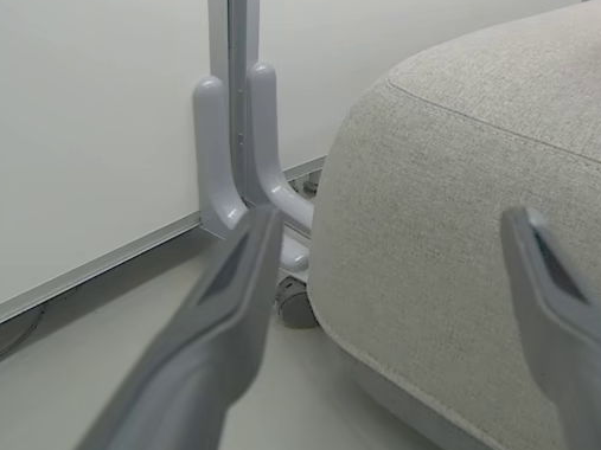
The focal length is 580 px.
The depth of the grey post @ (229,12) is 63.3cm.
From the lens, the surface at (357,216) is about 42.9cm away.
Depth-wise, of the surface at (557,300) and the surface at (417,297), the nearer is the surface at (557,300).
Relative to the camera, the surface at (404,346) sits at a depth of 43.1cm.
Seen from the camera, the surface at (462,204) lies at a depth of 35.2cm.
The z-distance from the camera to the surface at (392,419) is 56.9cm.
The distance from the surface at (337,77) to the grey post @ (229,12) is 21.2cm.
